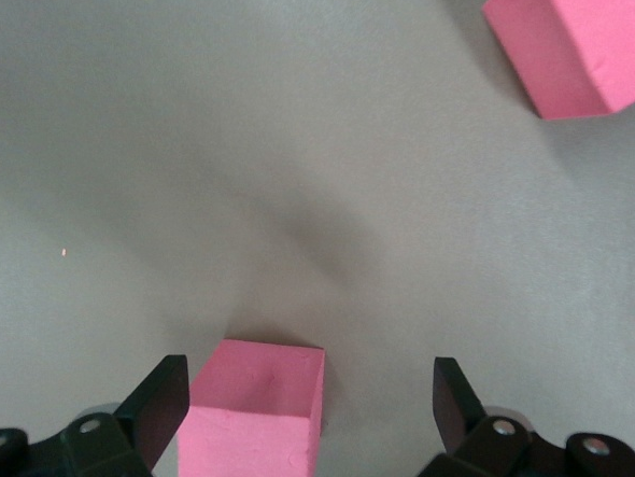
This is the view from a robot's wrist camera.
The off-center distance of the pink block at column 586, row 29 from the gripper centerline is 9 cm to the right.
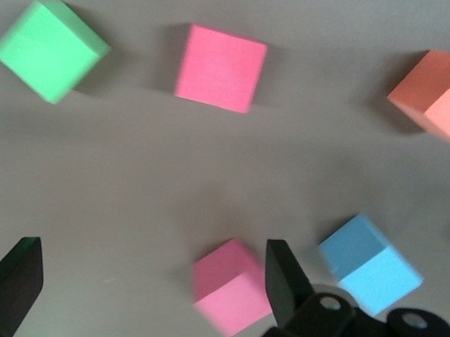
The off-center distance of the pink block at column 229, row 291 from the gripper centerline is 6 cm to the right.
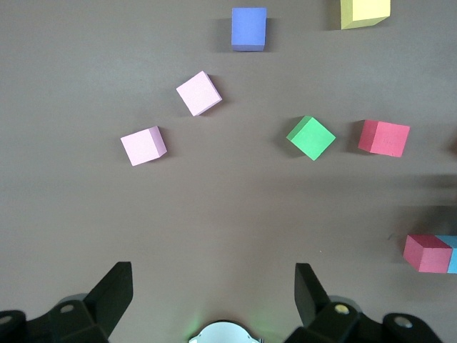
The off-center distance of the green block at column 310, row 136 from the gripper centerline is 16 cm to the right.
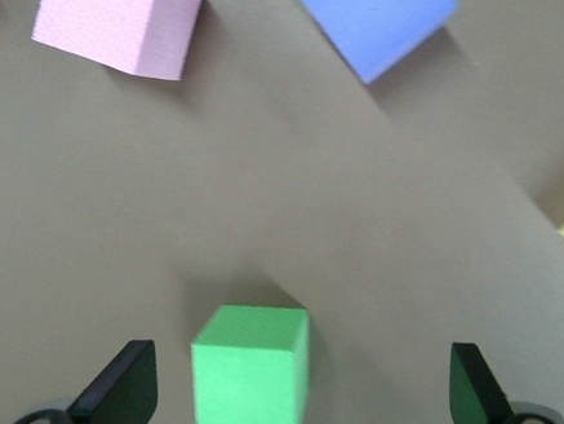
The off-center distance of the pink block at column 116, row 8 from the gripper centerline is 10 cm to the left.
